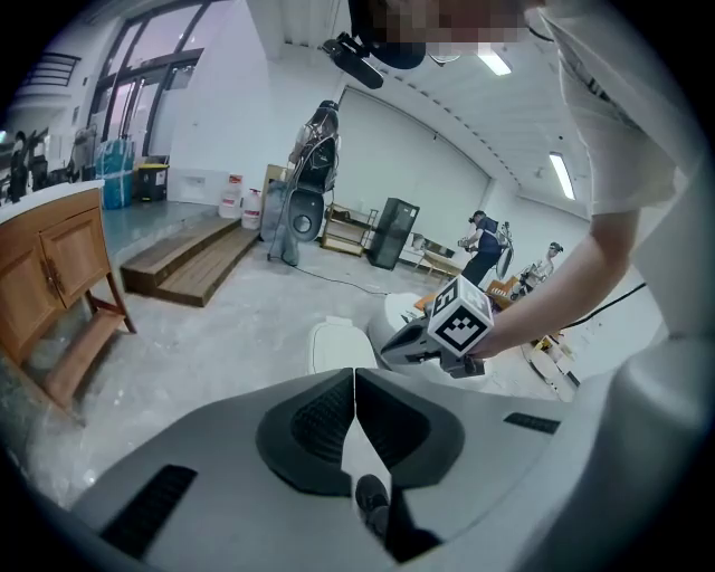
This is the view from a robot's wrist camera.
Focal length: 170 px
does the camera sit more than 0.2 m from the bin seen at (x=334, y=344)
Return JSON.
=> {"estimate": true}
Which one is deeper in the image, the spot at pixel (x=413, y=143) or the spot at pixel (x=484, y=187)? Return JSON.
=> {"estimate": "spot at pixel (x=484, y=187)"}
I want the one farther from the camera, the spot at pixel (x=253, y=187) or the spot at pixel (x=459, y=191). Return JSON.
=> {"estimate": "spot at pixel (x=459, y=191)"}
